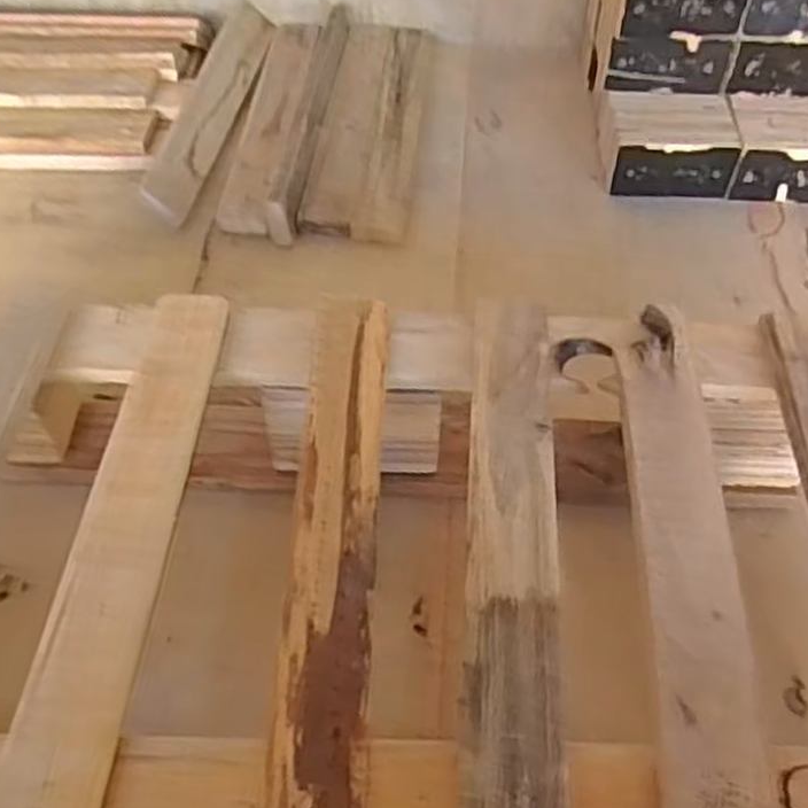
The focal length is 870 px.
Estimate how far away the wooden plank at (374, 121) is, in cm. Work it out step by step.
Edges: (394, 29), (350, 238)
Real span ≈ 22.4 cm
Span in the image = √((394 − 350)² + (238 − 29)²) = 214 px
Depth = focal length × real span ÷ span in the image = 870 × 22.4 ÷ 214 = 91.1 cm
